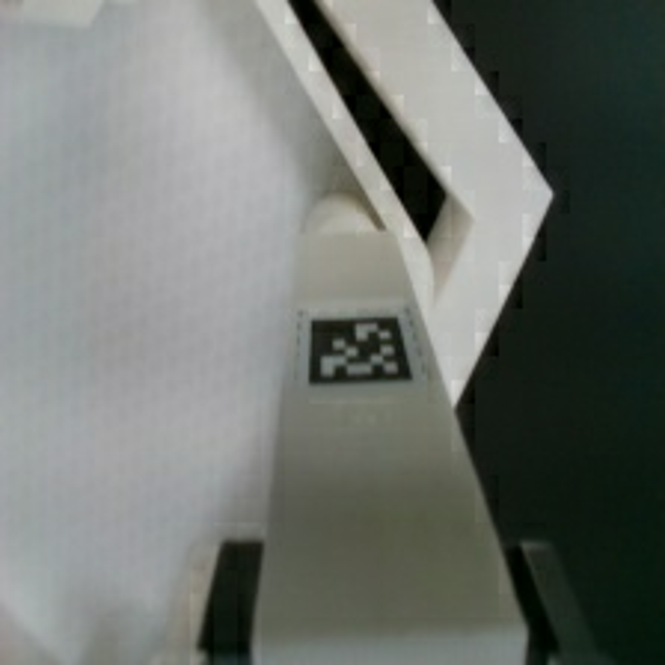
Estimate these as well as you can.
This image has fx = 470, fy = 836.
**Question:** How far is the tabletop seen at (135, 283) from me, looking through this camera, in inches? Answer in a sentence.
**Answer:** The depth of the tabletop seen at (135, 283) is 7.0 inches.

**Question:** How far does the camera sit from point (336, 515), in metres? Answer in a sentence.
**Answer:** Point (336, 515) sits 0.069 metres from the camera.

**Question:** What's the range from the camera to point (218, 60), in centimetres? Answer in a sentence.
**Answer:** Along the camera's viewing axis, point (218, 60) is 16.6 centimetres out.

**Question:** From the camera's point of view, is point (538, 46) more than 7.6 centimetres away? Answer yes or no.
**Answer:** yes

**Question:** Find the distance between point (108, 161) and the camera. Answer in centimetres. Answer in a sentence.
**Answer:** Point (108, 161) has a depth from the camera of 16.8 centimetres.

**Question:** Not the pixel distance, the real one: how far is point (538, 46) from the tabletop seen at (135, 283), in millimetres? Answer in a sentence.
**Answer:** The 3D distance between point (538, 46) and the tabletop seen at (135, 283) comes to 161 millimetres.

